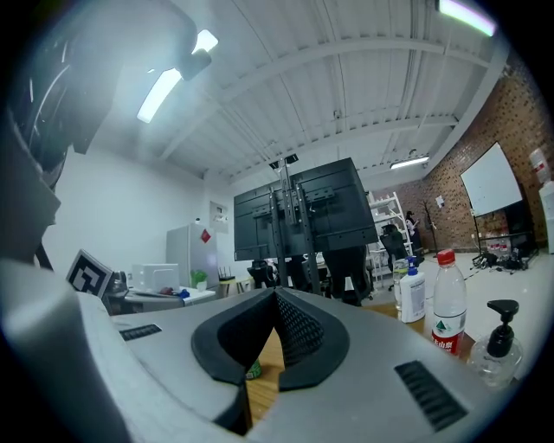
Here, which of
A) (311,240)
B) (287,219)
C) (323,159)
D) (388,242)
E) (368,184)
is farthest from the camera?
(368,184)

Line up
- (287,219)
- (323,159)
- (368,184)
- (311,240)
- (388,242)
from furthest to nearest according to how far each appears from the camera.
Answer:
(368,184) → (323,159) → (388,242) → (287,219) → (311,240)

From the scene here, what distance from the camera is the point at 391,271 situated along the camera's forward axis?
2027 millimetres

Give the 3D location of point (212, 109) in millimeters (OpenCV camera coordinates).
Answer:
(-899, -1546, 1386)

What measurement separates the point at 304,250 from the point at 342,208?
0.46 metres

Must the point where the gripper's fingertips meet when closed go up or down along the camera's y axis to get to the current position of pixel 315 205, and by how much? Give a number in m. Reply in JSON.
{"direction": "up", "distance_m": 0.180}

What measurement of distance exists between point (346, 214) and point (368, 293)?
1.31 m

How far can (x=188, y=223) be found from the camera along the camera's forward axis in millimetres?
2292

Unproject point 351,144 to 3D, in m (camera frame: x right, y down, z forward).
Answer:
(1.735, -1.801, 2.591)

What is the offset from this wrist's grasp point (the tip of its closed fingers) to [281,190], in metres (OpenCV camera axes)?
(0.049, -0.327, 1.083)

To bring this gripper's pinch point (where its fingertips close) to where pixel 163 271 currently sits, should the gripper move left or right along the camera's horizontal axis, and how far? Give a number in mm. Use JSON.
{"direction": "left", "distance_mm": 979}

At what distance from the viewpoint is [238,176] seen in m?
3.27

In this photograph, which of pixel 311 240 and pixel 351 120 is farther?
pixel 351 120

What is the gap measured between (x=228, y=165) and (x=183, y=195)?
1.23 meters

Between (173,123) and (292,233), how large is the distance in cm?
258.8

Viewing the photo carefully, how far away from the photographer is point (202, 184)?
9.164 ft

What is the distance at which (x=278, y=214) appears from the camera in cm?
110.0

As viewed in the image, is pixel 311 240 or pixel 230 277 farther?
pixel 230 277

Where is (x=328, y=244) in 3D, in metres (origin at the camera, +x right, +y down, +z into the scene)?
(0.394, 0.185, 0.961)

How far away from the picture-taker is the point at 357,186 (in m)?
0.99

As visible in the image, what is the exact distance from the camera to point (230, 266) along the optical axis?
271.5cm

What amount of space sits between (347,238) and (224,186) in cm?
314.4

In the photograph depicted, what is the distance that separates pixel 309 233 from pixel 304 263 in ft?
4.98

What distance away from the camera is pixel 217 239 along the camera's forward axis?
264.9 centimetres

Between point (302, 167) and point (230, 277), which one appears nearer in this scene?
point (230, 277)

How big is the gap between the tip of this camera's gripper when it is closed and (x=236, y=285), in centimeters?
277.3

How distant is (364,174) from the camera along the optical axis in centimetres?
365.1
